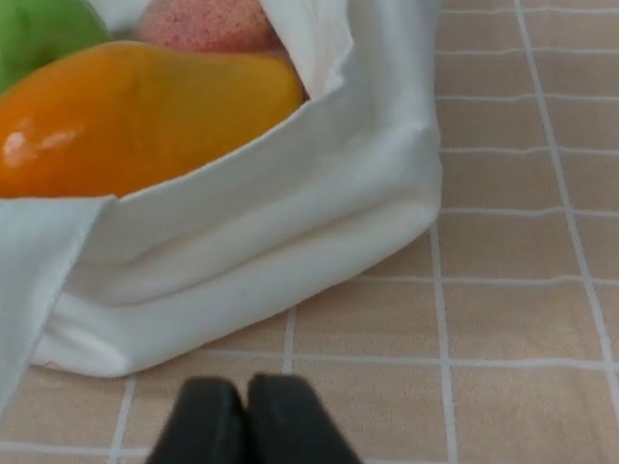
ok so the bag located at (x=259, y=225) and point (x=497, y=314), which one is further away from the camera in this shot Point (x=497, y=314).
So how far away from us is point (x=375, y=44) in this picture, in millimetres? 342 mm.
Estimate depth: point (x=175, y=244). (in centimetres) 30.5 cm.
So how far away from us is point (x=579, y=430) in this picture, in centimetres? 32.9 cm.
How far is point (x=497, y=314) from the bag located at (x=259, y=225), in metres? 0.096 m.
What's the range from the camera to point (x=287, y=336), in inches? 14.1 in.
